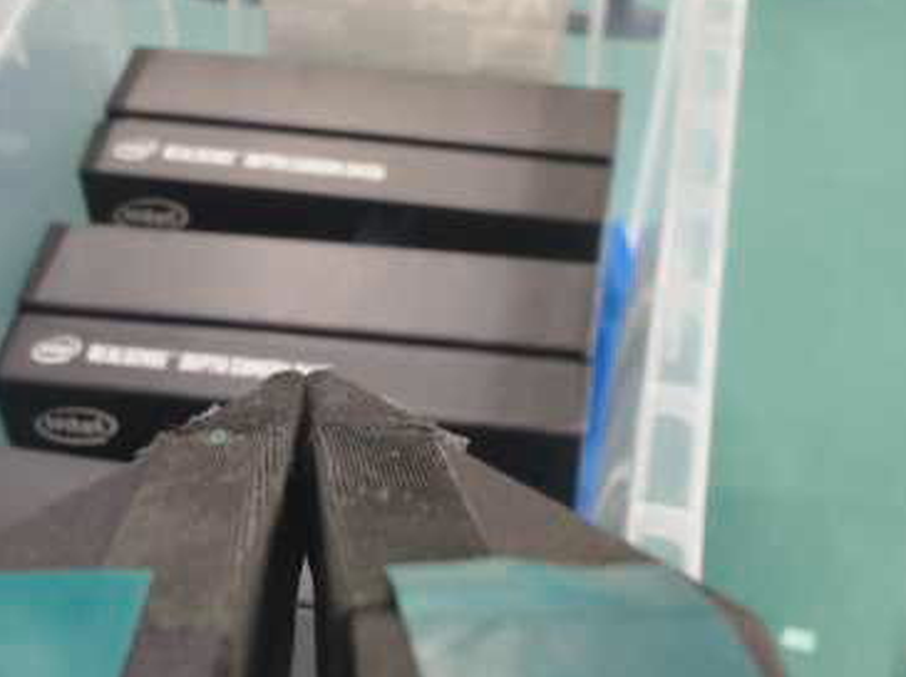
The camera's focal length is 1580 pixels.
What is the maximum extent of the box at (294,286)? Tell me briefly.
Somewhere around 13.5 centimeters.
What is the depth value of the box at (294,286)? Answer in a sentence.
It's about 38.2 centimeters away.
